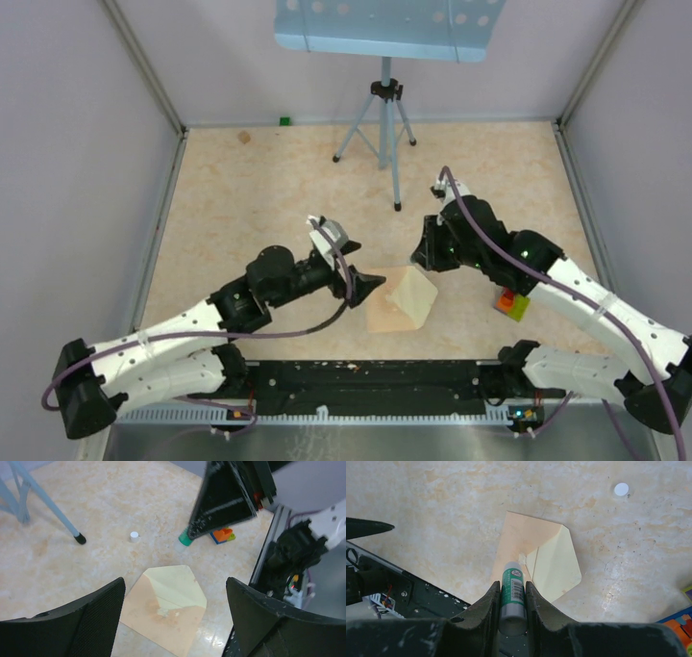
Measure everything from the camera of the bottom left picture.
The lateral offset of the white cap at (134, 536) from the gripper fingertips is 0.10 m to the left.
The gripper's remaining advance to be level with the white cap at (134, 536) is 0.24 m.
